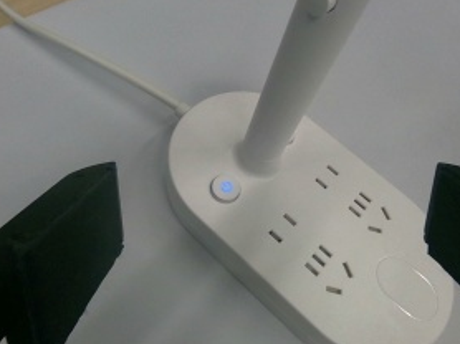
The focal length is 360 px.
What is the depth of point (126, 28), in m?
0.279
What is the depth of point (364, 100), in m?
0.294
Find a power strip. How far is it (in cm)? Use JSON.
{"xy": [311, 230], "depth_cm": 19.0}
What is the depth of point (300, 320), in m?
0.172
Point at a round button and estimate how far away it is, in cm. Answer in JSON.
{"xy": [224, 184], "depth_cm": 19.0}
